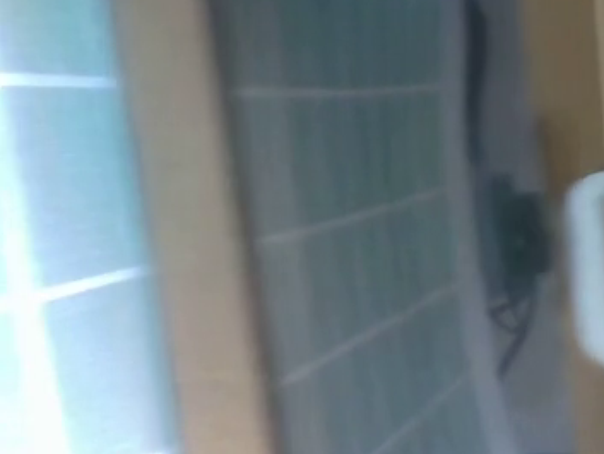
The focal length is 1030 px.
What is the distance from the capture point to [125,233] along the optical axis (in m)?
0.26

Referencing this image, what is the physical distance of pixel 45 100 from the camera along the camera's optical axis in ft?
0.81

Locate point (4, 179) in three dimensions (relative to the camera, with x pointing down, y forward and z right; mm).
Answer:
(-11, 235, -66)

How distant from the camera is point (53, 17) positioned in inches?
9.82

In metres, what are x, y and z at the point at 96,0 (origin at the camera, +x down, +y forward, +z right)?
(-0.056, 0.259, -0.050)

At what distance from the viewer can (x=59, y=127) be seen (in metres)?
0.25

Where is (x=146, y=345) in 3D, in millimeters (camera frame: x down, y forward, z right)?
(30, 266, -39)

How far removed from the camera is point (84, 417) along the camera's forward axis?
0.815 ft

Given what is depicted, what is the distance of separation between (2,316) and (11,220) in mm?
21

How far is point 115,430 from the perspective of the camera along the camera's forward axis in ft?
0.84

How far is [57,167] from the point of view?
247 millimetres

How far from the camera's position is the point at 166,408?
10.62 inches

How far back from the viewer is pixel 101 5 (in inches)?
10.28
